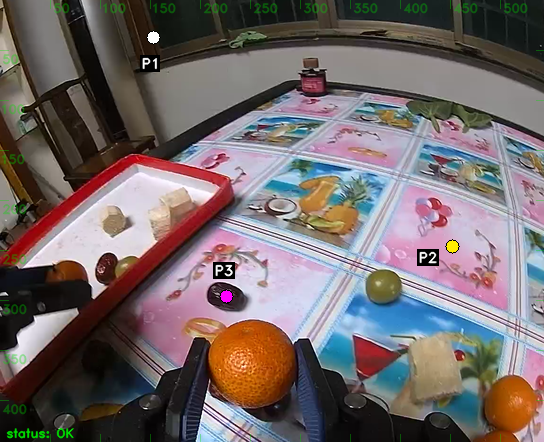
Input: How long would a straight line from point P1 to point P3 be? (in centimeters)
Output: 217.4 centimetres
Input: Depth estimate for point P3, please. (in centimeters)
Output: 19.7 centimetres
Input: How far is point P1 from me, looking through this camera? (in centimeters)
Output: 167.0 centimetres
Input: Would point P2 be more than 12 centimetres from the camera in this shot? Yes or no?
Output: Yes
